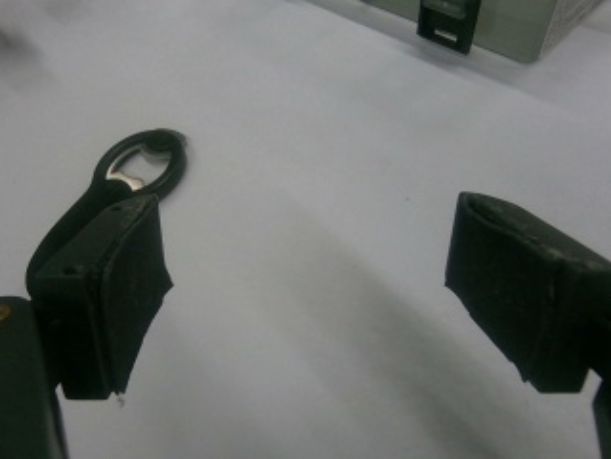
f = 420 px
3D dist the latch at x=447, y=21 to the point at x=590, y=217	10.1cm
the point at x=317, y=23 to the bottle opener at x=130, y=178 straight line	13.3cm
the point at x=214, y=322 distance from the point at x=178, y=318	1.5cm
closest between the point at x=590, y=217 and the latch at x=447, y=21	the point at x=590, y=217
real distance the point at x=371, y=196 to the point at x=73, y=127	18.0cm
